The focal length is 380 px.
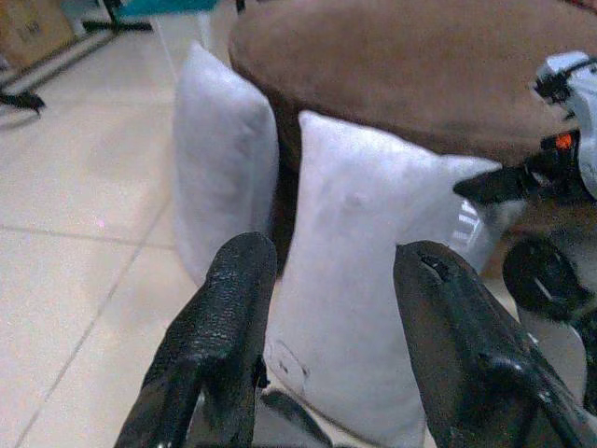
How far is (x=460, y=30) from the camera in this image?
46.2cm

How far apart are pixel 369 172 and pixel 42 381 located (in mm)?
653

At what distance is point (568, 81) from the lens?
270mm

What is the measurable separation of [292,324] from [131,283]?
1.379ft

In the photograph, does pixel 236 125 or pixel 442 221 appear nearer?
pixel 442 221

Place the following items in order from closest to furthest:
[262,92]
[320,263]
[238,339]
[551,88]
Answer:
[238,339]
[551,88]
[320,263]
[262,92]

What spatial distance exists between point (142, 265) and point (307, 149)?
507 millimetres

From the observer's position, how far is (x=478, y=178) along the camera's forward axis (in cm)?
34.6

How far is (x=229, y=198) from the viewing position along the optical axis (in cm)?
54.6

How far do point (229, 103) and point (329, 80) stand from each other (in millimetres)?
128

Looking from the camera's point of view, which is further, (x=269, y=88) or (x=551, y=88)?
(x=269, y=88)

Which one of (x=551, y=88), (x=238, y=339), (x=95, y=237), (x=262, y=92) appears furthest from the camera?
(x=95, y=237)

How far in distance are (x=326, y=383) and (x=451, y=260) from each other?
1.499 ft

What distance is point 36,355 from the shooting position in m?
0.676

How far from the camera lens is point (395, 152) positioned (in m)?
0.394

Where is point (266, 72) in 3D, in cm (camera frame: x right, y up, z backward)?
(-5.5, 21.7, -54.2)

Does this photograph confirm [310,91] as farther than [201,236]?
No

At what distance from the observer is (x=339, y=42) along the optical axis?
0.492 m

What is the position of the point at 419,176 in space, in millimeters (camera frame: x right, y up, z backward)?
(113, 47, -374)

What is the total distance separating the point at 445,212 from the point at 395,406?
251 mm

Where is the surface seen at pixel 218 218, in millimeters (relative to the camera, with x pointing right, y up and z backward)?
(-129, 8, -573)

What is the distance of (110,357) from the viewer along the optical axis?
66.0 cm

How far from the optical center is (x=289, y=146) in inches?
23.49
